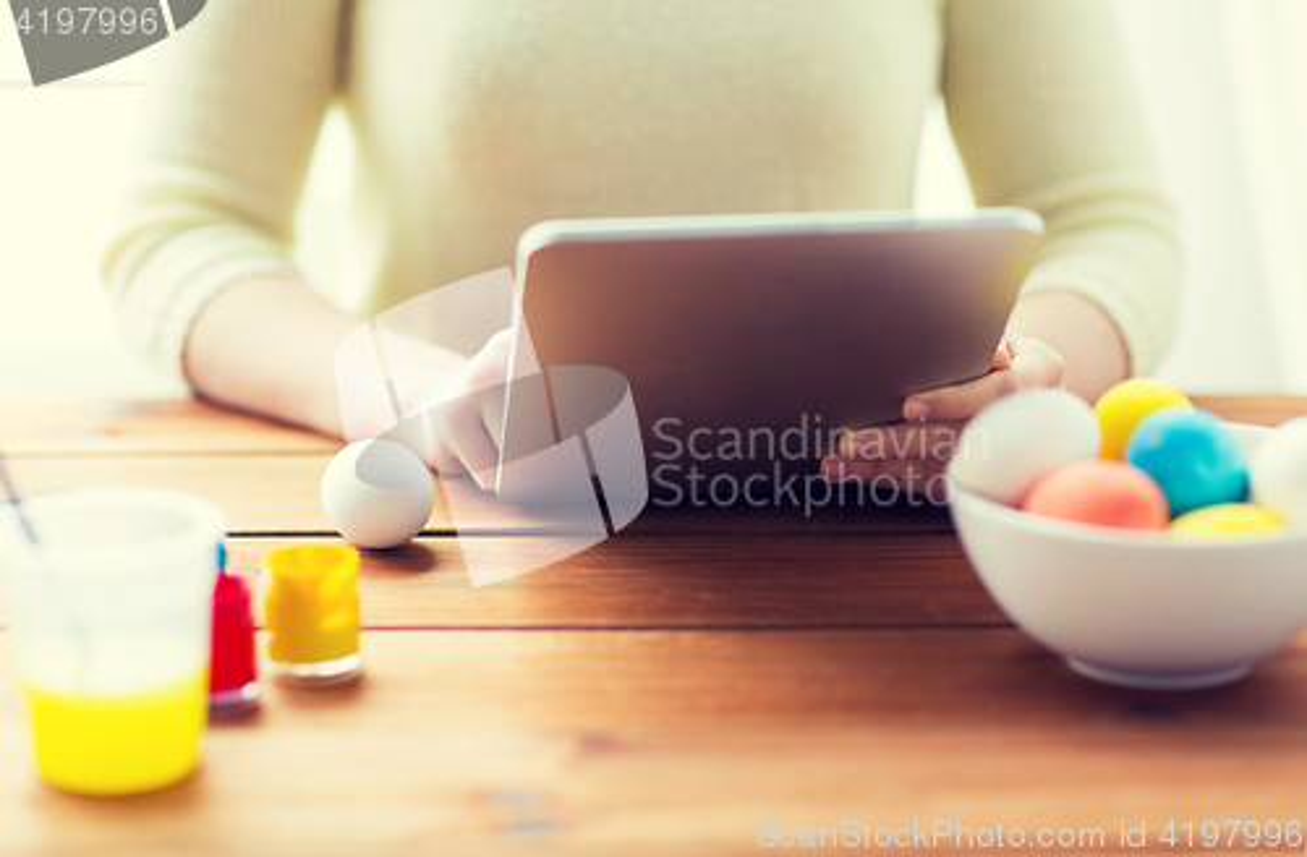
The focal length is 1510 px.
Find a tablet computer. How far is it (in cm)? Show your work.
Pixel: (756, 325)
Edge pixels: (516, 361), (1018, 288)
Apparent size = √((1018 - 516)² + (361 - 288)²) = 507 px
Actual size ≈ 22.4 cm
Distance = focal length × actual size / apparent size = 1510 × 22.4 / 507 = 66.7 cm
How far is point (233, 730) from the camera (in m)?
0.539
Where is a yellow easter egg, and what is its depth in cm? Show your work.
Pixel: (1227, 523)
Edge pixels: (1172, 526), (1282, 521)
Apparent size = √((1282 - 1172)² + (526 - 521)²) = 110 px
Actual size ≈ 4.0 cm
Distance = focal length × actual size / apparent size = 1510 × 4.0 / 110 = 54.9 cm
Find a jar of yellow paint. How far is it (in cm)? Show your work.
Pixel: (314, 615)
Edge pixels: (312, 544), (314, 685)
Apparent size = √((314 - 312)² + (685 - 544)²) = 141 px
Actual size ≈ 5.4 cm
Distance = focal length × actual size / apparent size = 1510 × 5.4 / 141 = 57.8 cm
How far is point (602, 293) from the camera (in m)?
0.642
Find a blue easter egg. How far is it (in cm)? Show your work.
Pixel: (1190, 458)
Edge pixels: (1138, 427), (1245, 495)
Apparent size = √((1245 - 1138)² + (495 - 427)²) = 127 px
Actual size ≈ 4.9 cm
Distance = focal length × actual size / apparent size = 1510 × 4.9 / 127 = 58.3 cm
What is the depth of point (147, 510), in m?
0.539
